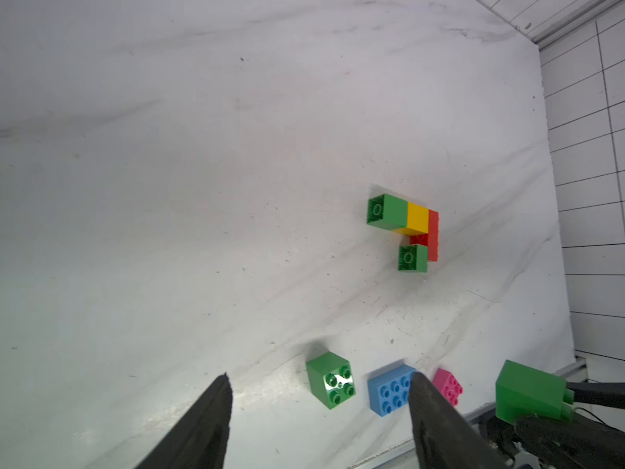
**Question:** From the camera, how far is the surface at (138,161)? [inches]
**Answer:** 8.7 in

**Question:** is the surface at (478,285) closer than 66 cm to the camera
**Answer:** yes

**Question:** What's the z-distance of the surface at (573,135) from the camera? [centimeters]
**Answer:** 59.5 cm

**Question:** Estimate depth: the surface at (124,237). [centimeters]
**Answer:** 21.3 cm

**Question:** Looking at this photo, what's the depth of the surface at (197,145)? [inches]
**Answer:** 9.7 in

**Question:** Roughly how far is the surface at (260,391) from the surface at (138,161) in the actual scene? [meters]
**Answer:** 0.225 m

